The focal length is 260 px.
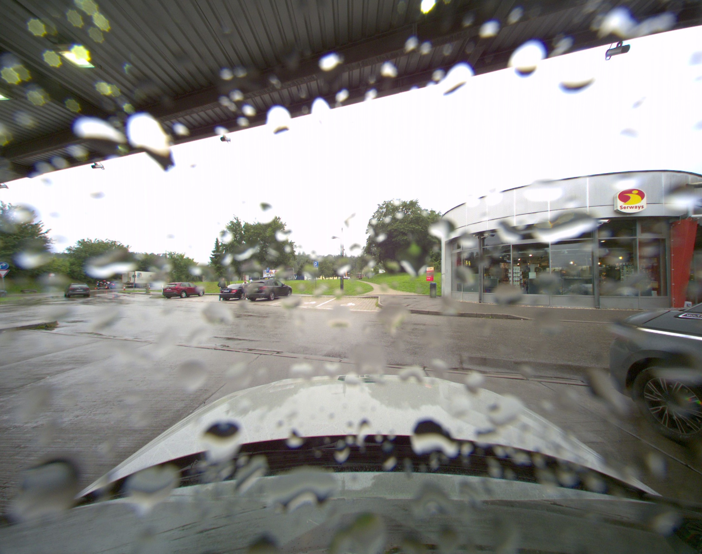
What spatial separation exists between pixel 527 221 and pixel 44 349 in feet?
53.7

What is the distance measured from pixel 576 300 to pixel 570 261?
9980 mm

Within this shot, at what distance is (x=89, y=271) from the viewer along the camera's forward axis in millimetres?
53794

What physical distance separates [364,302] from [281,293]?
843 centimetres

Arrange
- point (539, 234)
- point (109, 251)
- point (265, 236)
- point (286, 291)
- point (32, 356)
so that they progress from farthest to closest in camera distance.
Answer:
point (109, 251) > point (265, 236) > point (286, 291) > point (539, 234) > point (32, 356)

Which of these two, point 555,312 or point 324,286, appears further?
point 324,286

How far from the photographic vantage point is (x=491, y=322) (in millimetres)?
8633

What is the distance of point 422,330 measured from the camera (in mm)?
7577

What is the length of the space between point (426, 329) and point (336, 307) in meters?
7.22

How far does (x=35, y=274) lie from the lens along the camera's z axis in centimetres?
4303

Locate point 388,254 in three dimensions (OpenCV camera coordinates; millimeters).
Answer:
(6324, -3958, 50584)

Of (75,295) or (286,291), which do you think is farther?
(75,295)

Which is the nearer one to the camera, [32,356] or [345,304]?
[32,356]

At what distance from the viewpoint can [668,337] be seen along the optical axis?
2453 mm

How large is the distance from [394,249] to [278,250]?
77.8ft

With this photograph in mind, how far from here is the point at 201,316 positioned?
11.1 m

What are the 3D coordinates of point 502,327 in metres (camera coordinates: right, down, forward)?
(4.42, 1.54, 7.92)

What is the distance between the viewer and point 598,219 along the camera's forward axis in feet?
35.2

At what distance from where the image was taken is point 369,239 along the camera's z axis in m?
44.6

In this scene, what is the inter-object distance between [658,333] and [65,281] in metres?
74.0

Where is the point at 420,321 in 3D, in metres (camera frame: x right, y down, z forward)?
(2.22, 1.58, 9.06)

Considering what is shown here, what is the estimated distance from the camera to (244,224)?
57.0 metres

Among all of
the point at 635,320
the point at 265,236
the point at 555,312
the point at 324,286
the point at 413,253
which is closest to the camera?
the point at 635,320
